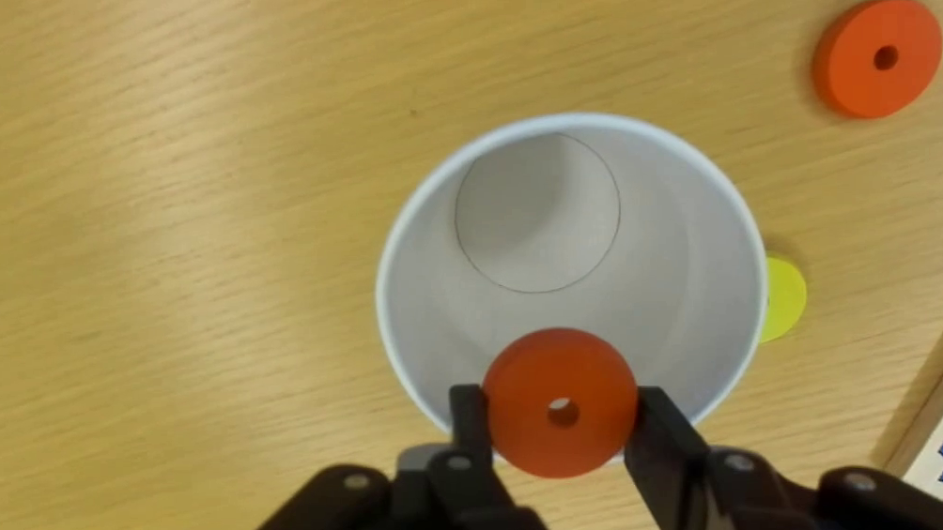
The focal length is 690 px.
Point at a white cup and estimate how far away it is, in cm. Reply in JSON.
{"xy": [575, 226], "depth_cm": 25.4}
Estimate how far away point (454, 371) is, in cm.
19.6
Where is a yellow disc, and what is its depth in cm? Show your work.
Pixel: (788, 284)
Opposite edges: (782, 335), (788, 261)
Span in the image = √((788 - 782)² + (335 - 261)²) = 74 px
Real span ≈ 2.9 cm
Distance = focal length × real span / span in the image = 690 × 2.9 / 74 = 27.0 cm
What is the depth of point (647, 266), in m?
0.219
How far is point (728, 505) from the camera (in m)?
0.111
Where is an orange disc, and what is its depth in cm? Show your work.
Pixel: (558, 386)
Opposite edges: (551, 329), (573, 476)
Span in the image = √((573 - 551)² + (476 - 329)²) = 149 px
Real span ≈ 3.5 cm
Distance = focal length × real span / span in the image = 690 × 3.5 / 149 = 16.2 cm
